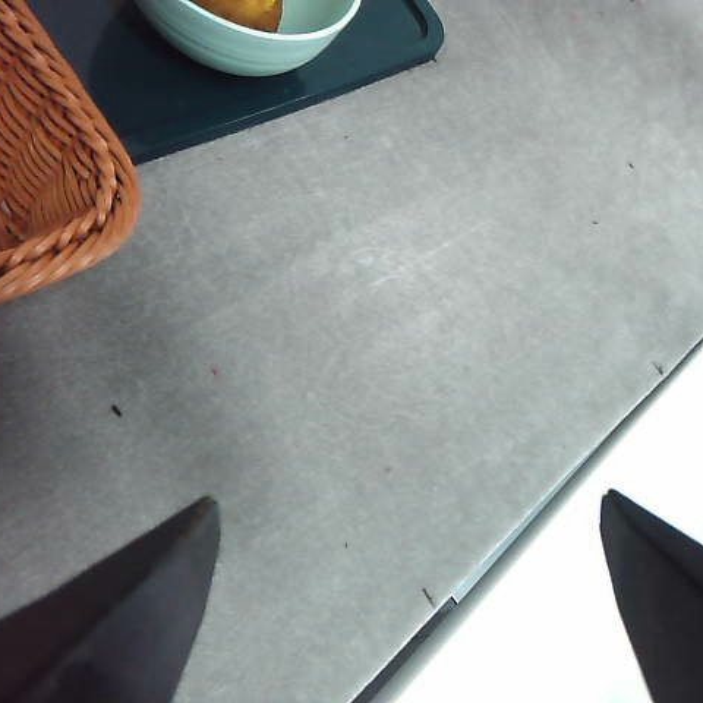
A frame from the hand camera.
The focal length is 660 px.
Sideways move to line up with the bowl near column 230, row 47, please.
Answer: From here, 3.3 inches left.
vertical gripper-frame offset to the bowl?
Answer: The bowl is 3.7 inches up.
Along the gripper's axis, how far is the bowl ahead of the jaws?
Answer: It's 9.2 inches.
